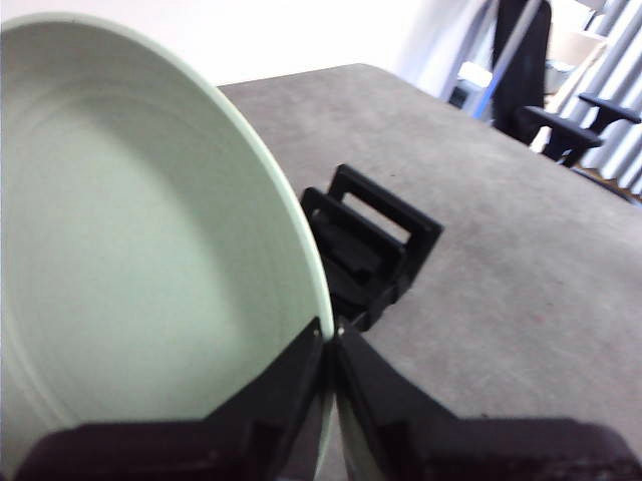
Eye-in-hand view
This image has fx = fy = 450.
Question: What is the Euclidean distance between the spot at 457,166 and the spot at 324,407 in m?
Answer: Close to 0.647 m.

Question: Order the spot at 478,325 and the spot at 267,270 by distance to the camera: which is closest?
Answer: Pretty sure it's the spot at 267,270.

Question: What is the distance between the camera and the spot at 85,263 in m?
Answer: That's 0.166 m.

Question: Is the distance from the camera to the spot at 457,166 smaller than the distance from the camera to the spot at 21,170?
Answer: Nope.

